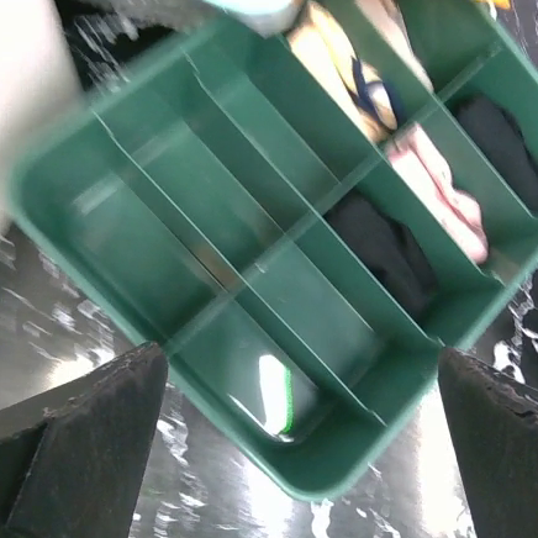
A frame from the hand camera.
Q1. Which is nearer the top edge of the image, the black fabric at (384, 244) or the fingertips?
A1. the black fabric at (384, 244)

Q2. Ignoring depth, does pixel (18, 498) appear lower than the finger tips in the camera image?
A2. yes

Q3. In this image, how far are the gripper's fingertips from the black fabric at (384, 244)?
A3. 7.1 in

